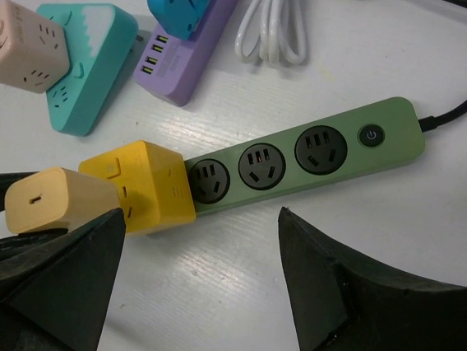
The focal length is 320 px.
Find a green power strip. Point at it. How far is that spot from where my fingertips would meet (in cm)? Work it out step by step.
Where the fingertips would meet: pixel (199, 218), depth ≈ 14.9 cm
Green power strip: pixel (375, 138), depth ≈ 22.2 cm
Forward = object depth − fingertip depth = 22.2 − 14.9 = 7.3 cm
Right of the fingertips ≈ 11.9 cm
Down from the fingertips ≈ -4.6 cm
Total distance = √(forward² + right² + down²) = √(7.3² + 11.9² + (-4.6)²) = 14.7 cm
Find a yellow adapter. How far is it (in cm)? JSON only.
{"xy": [55, 198], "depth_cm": 15.7}
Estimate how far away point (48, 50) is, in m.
0.296
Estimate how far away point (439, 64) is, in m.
0.240
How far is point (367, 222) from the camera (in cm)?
24.5
